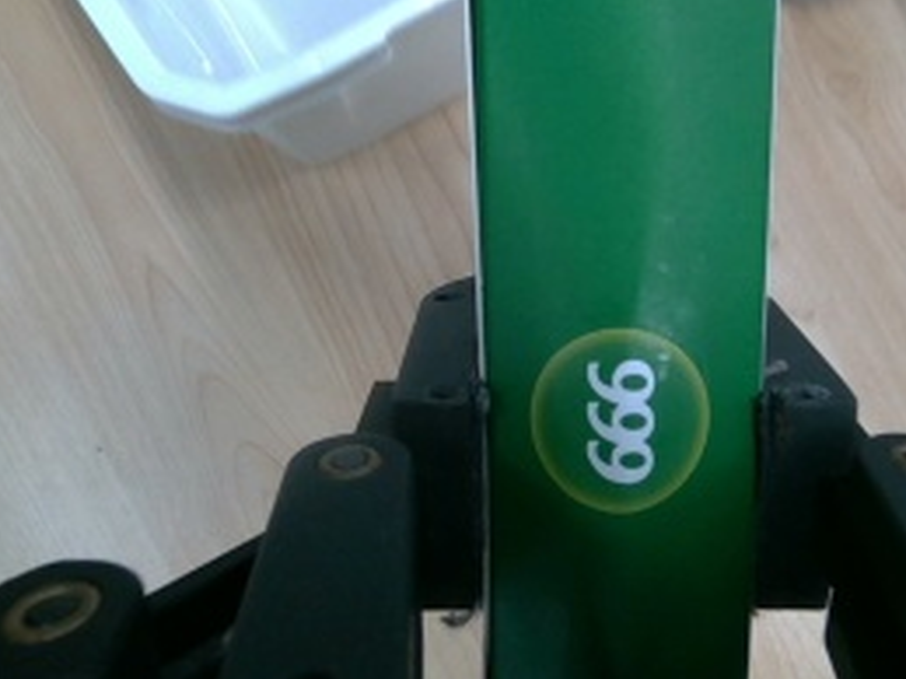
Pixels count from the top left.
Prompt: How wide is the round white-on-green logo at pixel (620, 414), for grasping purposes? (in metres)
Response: Around 0.018 m, I'd say.

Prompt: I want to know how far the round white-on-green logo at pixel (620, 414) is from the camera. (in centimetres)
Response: 7.7 cm or so.

